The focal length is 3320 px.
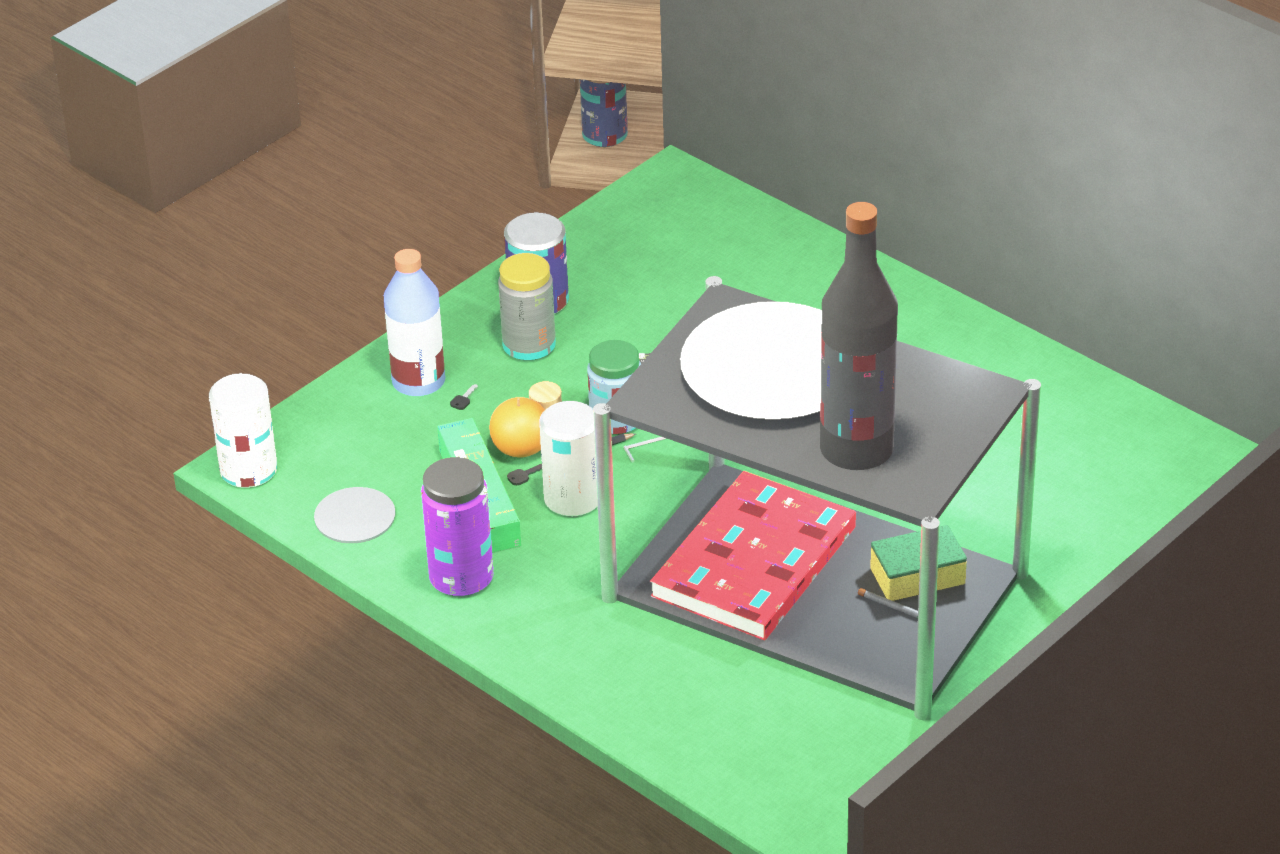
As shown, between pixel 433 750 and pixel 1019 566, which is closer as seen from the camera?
pixel 1019 566

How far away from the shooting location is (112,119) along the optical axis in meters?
5.59

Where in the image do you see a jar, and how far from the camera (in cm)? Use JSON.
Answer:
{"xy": [457, 526], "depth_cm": 358.6}

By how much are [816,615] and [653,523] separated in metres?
0.24

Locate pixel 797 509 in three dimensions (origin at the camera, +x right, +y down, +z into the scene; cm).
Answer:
(17.6, 9.2, 370.5)

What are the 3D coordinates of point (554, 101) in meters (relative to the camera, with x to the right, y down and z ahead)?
(-0.151, -0.576, 5.876)

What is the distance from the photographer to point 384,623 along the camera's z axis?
3.66 m

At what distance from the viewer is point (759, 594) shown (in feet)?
11.81

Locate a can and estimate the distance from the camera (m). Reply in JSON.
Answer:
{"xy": [568, 458], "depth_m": 3.694}

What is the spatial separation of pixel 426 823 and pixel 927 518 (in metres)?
1.43

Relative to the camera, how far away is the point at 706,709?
351.6cm

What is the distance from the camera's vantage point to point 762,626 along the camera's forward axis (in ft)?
11.71

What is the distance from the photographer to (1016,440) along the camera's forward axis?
151.00 inches

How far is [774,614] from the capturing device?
140.88 inches

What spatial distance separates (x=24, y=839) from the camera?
4.56 m

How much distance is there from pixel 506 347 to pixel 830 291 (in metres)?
0.77

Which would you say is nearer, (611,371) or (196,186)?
(611,371)

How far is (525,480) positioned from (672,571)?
255 millimetres
